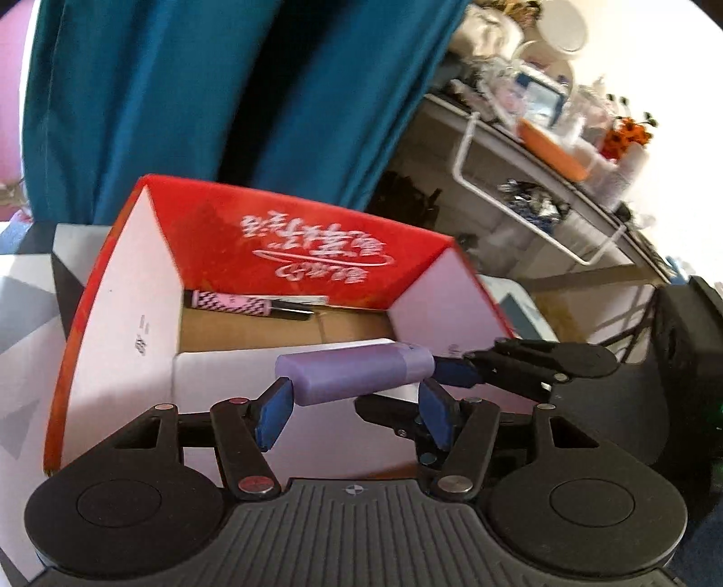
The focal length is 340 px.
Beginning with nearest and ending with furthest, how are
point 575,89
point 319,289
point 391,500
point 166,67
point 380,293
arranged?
point 391,500, point 166,67, point 319,289, point 380,293, point 575,89

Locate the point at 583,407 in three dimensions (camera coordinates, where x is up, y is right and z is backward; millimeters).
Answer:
(-50, 112, -132)

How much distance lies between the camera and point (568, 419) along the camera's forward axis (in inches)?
3.13

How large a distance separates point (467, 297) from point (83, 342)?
11.74 inches

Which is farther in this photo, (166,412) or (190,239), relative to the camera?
(190,239)

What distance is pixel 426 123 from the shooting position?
2.938 ft

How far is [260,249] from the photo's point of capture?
0.941ft

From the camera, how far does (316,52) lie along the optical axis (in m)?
0.271

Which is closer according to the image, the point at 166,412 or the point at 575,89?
the point at 166,412

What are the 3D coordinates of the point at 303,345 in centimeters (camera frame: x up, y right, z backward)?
(-3.9, -4.9, -32.1)

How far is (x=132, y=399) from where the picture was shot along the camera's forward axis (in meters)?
0.157

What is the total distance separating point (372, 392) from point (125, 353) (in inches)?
5.58

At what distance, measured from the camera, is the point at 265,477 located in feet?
0.205

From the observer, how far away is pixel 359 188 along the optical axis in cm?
49.2

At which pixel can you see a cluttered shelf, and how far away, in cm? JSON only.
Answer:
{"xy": [542, 149], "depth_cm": 41.3}

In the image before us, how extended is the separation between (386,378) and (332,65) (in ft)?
1.003

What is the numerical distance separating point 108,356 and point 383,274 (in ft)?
0.877

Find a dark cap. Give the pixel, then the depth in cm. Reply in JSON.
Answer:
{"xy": [293, 310], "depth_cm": 33.2}

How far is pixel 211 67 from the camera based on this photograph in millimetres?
228
